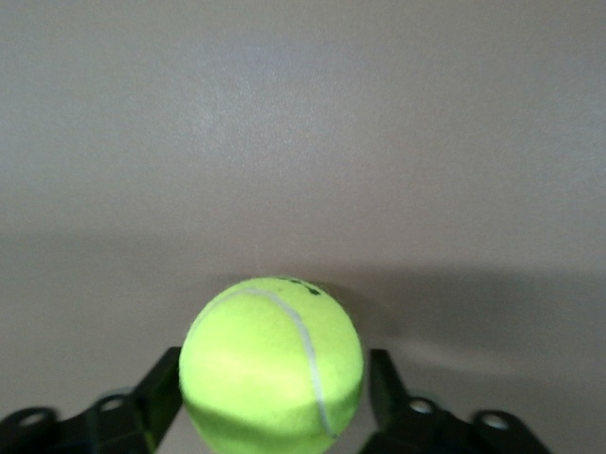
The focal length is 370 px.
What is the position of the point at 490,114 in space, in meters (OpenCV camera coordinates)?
(0.076, -0.047, 0.149)

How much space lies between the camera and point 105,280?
6.85 inches

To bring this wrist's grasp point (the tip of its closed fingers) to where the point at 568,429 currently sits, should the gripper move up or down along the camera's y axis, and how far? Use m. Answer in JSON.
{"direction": "down", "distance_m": 0.024}

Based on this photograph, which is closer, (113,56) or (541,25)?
(541,25)

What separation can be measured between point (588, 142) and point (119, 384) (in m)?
0.233

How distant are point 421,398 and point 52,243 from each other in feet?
0.580

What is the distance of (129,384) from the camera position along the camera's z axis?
0.573 feet

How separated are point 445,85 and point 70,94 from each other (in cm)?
17.0

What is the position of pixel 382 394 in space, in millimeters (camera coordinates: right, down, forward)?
(26, 57, 126)

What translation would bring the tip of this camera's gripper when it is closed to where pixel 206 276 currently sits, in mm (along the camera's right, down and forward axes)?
(-34, -38, 4)

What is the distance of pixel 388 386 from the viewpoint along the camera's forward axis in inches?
4.80

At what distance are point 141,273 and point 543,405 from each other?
0.186m

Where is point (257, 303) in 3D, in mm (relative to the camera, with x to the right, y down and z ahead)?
(-17, 26, 129)

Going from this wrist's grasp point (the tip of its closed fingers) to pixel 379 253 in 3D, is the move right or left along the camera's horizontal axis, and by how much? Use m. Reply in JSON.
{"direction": "right", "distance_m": 0.042}

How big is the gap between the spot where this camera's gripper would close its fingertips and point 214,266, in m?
0.052

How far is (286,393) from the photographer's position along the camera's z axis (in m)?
0.114

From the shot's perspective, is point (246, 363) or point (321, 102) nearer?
point (246, 363)

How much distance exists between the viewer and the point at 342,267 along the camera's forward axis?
16.0cm

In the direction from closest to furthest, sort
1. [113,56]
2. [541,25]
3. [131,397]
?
1. [131,397]
2. [541,25]
3. [113,56]

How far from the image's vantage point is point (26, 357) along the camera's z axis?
0.181 m

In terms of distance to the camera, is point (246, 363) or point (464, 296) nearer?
point (246, 363)

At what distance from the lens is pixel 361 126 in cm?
15.6

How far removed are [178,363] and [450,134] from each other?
0.470 feet

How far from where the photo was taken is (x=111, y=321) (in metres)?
0.175

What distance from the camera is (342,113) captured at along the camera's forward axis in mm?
156

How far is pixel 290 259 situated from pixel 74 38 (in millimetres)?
144

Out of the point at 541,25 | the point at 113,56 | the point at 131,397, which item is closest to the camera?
the point at 131,397
